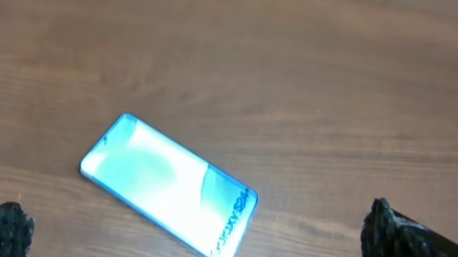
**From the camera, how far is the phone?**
around 32.5 cm

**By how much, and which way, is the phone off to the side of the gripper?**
left 3.3 cm

